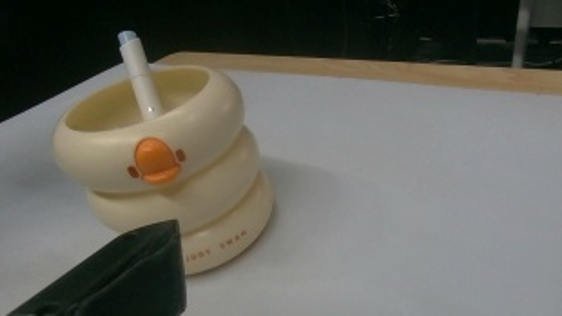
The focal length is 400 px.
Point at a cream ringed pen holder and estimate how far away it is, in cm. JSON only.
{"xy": [165, 167], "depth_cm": 18.5}
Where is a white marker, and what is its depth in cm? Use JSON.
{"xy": [131, 48], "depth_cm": 22.7}
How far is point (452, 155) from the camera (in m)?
0.294
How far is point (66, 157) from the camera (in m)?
0.190
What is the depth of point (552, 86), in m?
0.389
